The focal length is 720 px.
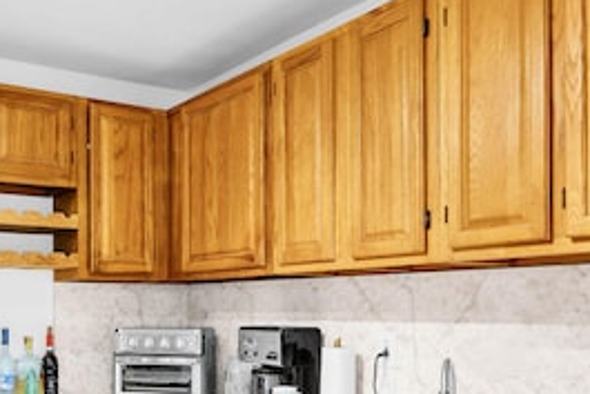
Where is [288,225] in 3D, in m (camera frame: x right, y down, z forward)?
(-0.03, 0.11, 2.68)

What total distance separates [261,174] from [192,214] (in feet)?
1.56

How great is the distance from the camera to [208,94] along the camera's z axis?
3145 mm

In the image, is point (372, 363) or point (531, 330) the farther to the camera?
point (372, 363)

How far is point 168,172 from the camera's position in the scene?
334cm

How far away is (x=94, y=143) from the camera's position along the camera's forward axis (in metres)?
3.13

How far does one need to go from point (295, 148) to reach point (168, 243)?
0.90m

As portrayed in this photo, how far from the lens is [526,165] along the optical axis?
6.49 ft

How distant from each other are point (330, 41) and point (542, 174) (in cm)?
94

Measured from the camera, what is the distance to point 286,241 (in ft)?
8.78

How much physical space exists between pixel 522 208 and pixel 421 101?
471 mm

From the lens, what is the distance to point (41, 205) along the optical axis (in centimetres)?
321

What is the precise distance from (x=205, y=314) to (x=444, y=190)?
1726mm

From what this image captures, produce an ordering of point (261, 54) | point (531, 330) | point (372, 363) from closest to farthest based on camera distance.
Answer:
point (531, 330), point (372, 363), point (261, 54)

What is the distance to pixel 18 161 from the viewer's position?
2909 millimetres

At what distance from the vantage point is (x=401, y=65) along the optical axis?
2.34m

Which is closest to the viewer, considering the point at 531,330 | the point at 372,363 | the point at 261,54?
the point at 531,330

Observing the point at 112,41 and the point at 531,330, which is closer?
the point at 531,330

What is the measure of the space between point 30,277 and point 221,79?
136 centimetres

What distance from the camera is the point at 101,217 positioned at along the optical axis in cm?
310

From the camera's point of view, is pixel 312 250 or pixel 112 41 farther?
pixel 112 41

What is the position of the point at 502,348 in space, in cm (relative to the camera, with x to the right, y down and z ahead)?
(61, 46, 229)

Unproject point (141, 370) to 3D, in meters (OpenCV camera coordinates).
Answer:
(-0.66, 0.75, 3.02)
